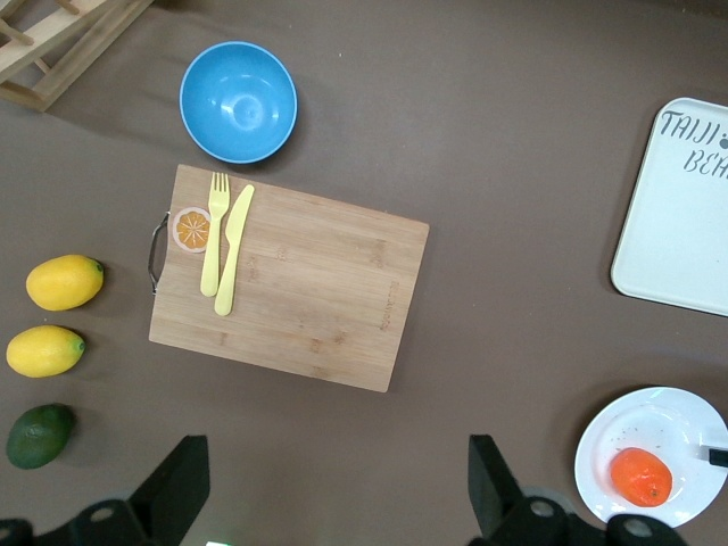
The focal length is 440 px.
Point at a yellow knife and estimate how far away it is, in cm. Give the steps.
Pixel: (236, 221)
Opposite edges: (219, 314), (243, 189)
Size in the image = sqrt((243 - 219)^2 + (314 - 189)^2) = 127 px
Actual size: about 16.7 cm
Distance = focal length * actual size / size in the image = 440 * 16.7 / 127 = 57.9 cm
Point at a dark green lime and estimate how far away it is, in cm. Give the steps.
Pixel: (39, 437)
Opposite edges: (21, 416), (59, 454)
Size in the image = sqrt((59 - 21)^2 + (454 - 416)^2) = 54 px
Actual size: about 6.8 cm
Distance = focal length * actual size / size in the image = 440 * 6.8 / 54 = 55.4 cm
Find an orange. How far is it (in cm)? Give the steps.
Pixel: (640, 477)
Opposite edges: (623, 496), (660, 459)
Size in the image = sqrt((660 - 623)^2 + (496 - 459)^2) = 52 px
Actual size: about 7.4 cm
Distance = focal length * actual size / size in the image = 440 * 7.4 / 52 = 62.6 cm
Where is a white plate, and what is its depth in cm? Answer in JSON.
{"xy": [668, 421], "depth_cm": 64.3}
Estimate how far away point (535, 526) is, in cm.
9.8
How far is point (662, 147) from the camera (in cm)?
58.2
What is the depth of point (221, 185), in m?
0.557
